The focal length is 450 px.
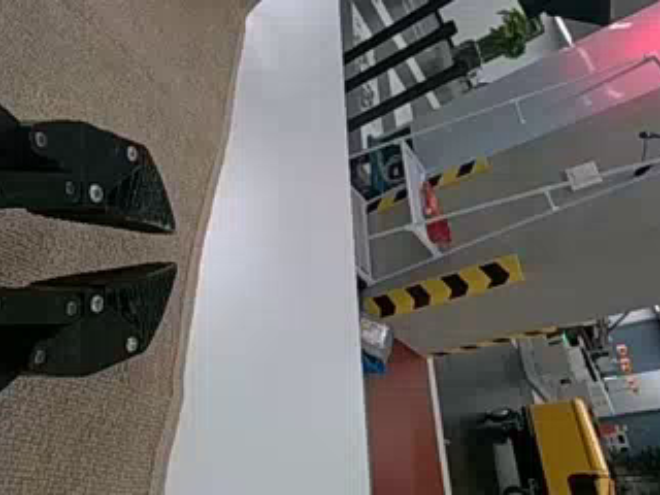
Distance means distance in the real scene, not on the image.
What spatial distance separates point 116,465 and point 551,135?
8.051 feet

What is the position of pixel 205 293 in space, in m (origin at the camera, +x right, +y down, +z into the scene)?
(-0.083, 0.031, 0.296)

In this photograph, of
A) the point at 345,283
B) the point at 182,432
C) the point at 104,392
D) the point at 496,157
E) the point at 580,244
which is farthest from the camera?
the point at 496,157

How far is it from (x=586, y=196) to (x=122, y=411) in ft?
6.463

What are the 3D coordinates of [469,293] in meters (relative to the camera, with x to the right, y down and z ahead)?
(0.659, 0.219, 2.127)

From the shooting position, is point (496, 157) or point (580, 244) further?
point (496, 157)

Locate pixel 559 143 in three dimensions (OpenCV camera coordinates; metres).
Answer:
(1.123, -0.510, 2.183)

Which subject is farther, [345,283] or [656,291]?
[656,291]

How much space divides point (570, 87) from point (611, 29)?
0.568m

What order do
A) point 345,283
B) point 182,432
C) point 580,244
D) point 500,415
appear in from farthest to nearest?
1. point 500,415
2. point 580,244
3. point 345,283
4. point 182,432

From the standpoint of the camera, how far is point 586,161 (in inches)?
80.78

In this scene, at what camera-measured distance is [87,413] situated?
193 mm

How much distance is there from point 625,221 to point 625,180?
0.641ft

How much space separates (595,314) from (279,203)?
2.459 m

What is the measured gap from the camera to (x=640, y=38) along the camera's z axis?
7.211ft

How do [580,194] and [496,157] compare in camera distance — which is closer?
[580,194]

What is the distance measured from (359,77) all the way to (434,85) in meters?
0.434

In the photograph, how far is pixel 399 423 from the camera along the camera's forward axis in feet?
7.660

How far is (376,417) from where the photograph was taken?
2150mm

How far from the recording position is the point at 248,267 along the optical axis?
1.135ft

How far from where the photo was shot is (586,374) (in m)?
7.937

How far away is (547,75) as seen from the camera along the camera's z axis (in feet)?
7.794

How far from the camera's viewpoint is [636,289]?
215.8cm
